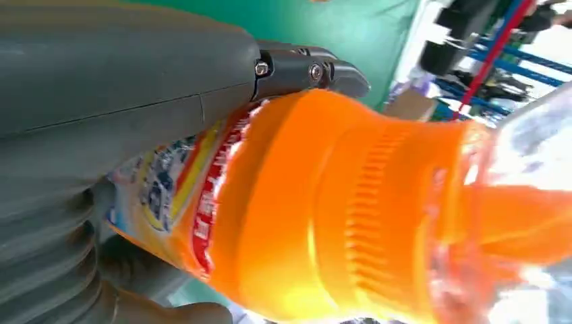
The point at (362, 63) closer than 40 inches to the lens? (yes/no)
yes
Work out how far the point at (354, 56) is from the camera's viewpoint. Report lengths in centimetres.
55.5 centimetres
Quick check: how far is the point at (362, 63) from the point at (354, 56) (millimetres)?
48 millimetres
